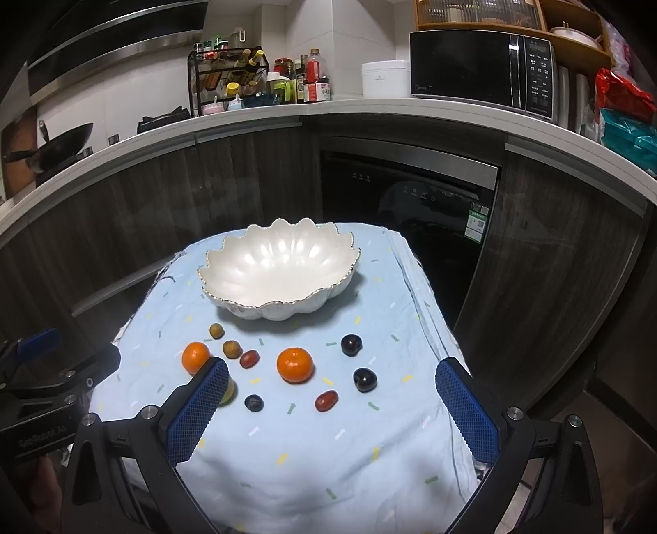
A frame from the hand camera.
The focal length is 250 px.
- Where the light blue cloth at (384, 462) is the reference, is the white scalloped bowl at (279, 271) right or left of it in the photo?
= left
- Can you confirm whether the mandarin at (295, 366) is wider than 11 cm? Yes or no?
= No
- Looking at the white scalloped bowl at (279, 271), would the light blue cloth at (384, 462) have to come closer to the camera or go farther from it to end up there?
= farther
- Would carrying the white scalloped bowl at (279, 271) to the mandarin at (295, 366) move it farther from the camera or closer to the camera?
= closer
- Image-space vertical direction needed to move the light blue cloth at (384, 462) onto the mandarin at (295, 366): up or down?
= up
